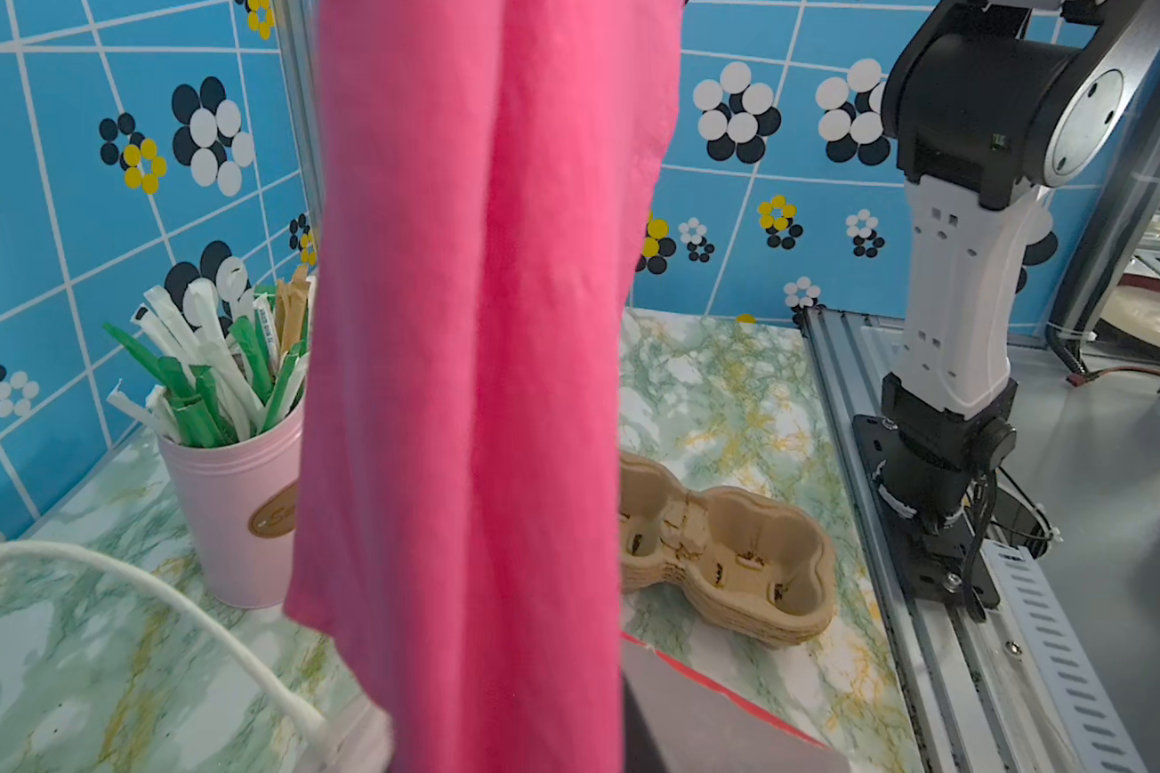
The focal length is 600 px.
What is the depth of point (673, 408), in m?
0.667
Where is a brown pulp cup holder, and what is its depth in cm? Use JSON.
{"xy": [736, 546], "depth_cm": 48.8}
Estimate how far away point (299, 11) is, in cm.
80.2
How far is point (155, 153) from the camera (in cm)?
65.8
